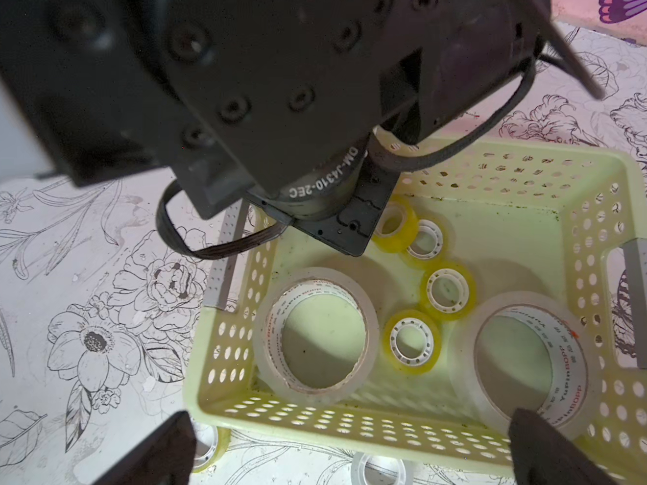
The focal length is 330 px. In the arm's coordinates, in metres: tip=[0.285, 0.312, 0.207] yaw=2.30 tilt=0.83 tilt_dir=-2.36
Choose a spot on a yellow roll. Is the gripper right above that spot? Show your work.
Yellow roll: at (409, 319)
Spot straight below the gripper: (365, 399)
Gap right in the image ~ 0.038 m
Gap up in the image ~ 0.059 m
Image right, in the arm's axes = (cos(yaw), sin(yaw)) = (cos(2.30), sin(2.30)) = (-0.666, 0.746)
Image up, in the arm's axes = (-sin(yaw), cos(yaw)) = (-0.746, -0.666)
Move = gap right * image right + gap up * image up = 0.038 * (-0.666, 0.746) + 0.059 * (-0.746, -0.666) = (-0.069, -0.011) m
Goal = tip + move = (0.285, 0.312) + (-0.069, -0.011) = (0.216, 0.301) m
Length of the move = sqrt((-0.069)**2 + (-0.011)**2) = 0.070 m
Lined up (within 0.02 m)? 0.070 >= 0.02, so no
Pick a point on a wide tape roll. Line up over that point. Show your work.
Wide tape roll: at (314, 280)
Spot straight below the gripper: (365, 399)
Gap right in the image ~ -0.040 m
Gap up in the image ~ 0.083 m
Image right, in the arm's axes = (cos(yaw), sin(yaw)) = (cos(2.30), sin(2.30)) = (-0.666, 0.746)
Image up, in the arm's axes = (-sin(yaw), cos(yaw)) = (-0.746, -0.666)
Move = gap right * image right + gap up * image up = -0.040 * (-0.666, 0.746) + 0.083 * (-0.746, -0.666) = (-0.035, -0.085) m
Goal = tip + move = (0.285, 0.312) + (-0.035, -0.085) = (0.250, 0.227) m
Length of the move = sqrt((-0.035)**2 + (-0.085)**2) = 0.092 m
Lined up to begin with (within 0.02 m)? 0.092 >= 0.02, so no
